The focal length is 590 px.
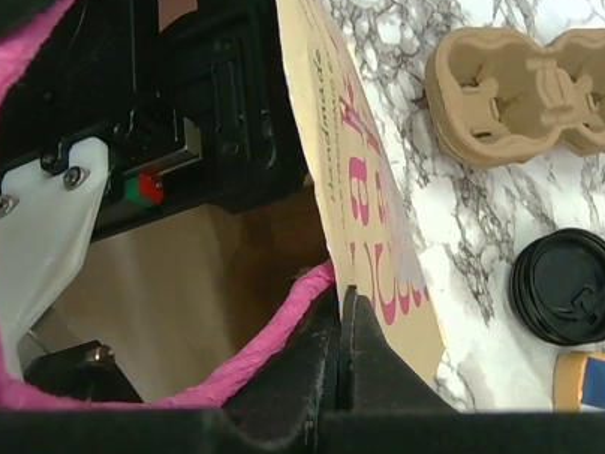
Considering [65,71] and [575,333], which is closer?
[65,71]

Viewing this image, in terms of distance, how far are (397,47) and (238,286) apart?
25.7cm

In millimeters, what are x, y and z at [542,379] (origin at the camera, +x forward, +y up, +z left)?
(463, -126, -198)

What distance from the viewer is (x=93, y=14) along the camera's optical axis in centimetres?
14.6

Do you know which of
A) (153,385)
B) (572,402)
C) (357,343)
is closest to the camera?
(357,343)

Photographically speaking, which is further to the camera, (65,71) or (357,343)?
(65,71)

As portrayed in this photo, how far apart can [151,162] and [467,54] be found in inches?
14.59

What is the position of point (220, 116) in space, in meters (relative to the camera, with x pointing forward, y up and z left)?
(0.144, 0.027, 0.019)

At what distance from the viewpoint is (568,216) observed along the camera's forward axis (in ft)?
1.659

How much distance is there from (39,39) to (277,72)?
86mm

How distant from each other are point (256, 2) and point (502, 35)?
35.4 cm

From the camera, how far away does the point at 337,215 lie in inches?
5.36

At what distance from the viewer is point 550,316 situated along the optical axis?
441 millimetres

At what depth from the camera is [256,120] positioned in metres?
0.141

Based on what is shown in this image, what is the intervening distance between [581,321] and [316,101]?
38.8cm

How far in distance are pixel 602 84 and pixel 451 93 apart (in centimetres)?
18.4

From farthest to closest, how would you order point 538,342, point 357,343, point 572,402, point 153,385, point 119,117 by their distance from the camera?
point 538,342 → point 572,402 → point 153,385 → point 119,117 → point 357,343

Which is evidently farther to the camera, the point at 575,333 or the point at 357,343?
the point at 575,333

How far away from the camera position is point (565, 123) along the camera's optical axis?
452 millimetres

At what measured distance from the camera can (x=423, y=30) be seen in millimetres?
506

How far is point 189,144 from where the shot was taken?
0.139 meters

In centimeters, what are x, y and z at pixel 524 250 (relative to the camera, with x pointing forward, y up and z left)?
(46.1, -1.9, -18.1)

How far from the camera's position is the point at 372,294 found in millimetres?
153
